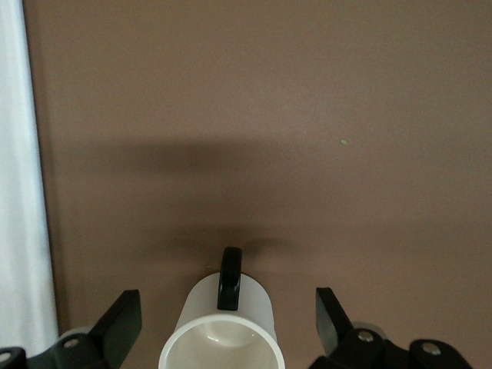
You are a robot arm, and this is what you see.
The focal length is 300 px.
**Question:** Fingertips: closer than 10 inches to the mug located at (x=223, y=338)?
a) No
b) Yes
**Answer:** b

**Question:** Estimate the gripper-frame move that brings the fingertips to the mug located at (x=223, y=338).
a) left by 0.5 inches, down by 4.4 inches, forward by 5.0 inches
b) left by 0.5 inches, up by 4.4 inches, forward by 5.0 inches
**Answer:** a

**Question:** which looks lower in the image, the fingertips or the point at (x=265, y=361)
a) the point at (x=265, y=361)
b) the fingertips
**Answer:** a

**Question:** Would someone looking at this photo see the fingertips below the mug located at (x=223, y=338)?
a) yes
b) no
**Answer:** b

